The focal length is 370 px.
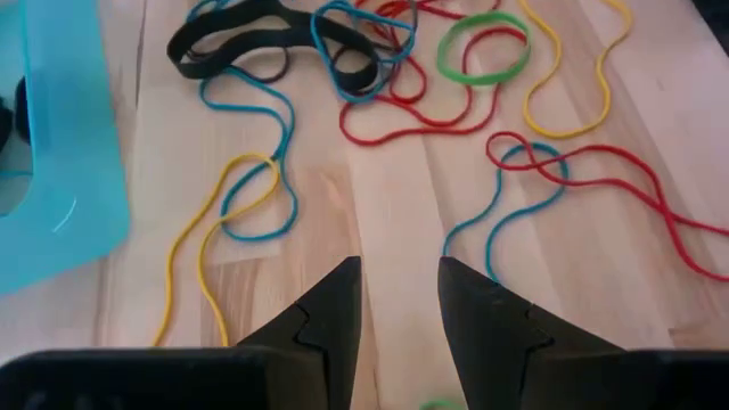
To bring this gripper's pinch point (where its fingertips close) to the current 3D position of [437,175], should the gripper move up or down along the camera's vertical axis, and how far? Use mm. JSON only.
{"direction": "up", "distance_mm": 37}

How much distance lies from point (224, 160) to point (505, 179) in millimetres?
160

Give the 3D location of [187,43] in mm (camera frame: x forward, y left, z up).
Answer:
(239, 118, 108)

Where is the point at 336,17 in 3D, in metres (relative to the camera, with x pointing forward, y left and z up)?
(0.248, 0.021, 0.129)

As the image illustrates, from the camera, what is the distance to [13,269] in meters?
0.177

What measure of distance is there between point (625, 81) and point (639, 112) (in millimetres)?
22

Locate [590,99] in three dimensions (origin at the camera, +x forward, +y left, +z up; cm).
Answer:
(21.2, -12.9, 6.3)

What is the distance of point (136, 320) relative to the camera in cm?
18.8

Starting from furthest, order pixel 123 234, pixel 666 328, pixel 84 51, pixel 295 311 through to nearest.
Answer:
pixel 84 51, pixel 123 234, pixel 666 328, pixel 295 311

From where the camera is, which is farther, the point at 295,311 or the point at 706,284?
the point at 706,284

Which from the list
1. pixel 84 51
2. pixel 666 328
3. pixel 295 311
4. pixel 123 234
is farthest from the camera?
pixel 84 51

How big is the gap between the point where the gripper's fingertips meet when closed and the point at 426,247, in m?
0.083

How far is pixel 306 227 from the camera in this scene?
0.199 m

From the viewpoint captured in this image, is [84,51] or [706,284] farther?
[84,51]

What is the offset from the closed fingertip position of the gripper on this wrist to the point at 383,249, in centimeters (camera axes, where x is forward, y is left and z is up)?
(8.2, 0.2, -0.2)

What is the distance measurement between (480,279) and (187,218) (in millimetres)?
174

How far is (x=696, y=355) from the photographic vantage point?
0.116 ft

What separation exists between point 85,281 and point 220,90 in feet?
0.442

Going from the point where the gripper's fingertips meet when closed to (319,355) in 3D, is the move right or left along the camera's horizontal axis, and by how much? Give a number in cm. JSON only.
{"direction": "left", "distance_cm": 1.7}

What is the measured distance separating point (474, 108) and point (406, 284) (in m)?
0.110

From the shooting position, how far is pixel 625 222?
186 mm

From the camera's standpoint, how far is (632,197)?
19.0 centimetres

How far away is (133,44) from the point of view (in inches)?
10.07

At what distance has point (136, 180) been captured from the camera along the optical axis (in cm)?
21.8

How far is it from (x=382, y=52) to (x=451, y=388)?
0.195 meters

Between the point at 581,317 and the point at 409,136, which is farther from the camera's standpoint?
the point at 409,136

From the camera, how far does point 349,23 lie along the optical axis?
246mm
